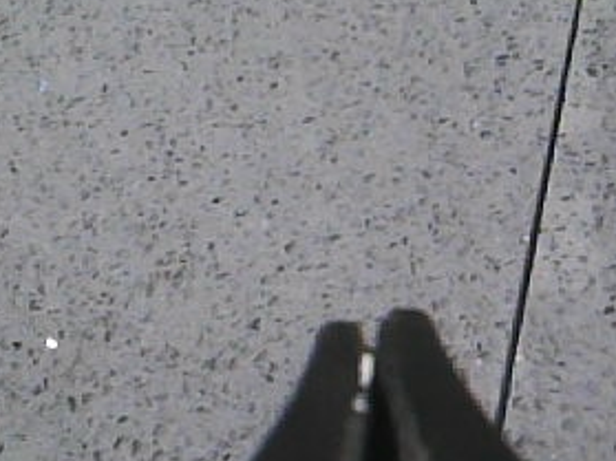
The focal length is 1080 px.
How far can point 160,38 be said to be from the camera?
31.9 centimetres

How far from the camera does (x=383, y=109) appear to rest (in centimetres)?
28.8

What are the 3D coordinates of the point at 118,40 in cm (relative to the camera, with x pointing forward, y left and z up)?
(32.2, 5.6, 5.6)

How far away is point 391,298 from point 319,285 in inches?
0.73

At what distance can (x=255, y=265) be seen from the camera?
27.3 cm

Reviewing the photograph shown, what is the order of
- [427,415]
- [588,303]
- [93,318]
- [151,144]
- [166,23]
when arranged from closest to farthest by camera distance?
[427,415] < [588,303] < [93,318] < [151,144] < [166,23]

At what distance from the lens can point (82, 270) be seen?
0.284m

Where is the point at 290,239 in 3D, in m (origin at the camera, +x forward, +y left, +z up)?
(0.275, 0.004, -0.002)

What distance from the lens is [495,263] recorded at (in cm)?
25.8

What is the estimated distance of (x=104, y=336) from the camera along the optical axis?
27.3cm

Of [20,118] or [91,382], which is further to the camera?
[20,118]

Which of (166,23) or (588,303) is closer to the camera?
(588,303)

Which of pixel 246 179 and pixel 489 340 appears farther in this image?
pixel 246 179

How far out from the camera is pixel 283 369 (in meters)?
0.258

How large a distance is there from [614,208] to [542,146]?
2.5cm

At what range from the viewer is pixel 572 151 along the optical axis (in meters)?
0.269

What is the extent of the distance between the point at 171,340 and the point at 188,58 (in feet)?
0.288

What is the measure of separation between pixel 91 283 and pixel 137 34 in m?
0.082

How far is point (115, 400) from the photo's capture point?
26.4 cm

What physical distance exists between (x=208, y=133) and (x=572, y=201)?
10.0 cm

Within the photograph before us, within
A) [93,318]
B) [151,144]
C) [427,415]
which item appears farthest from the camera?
[151,144]

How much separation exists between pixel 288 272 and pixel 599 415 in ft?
0.265

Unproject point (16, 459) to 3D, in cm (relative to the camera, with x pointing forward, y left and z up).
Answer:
(26.2, 6.6, -5.2)
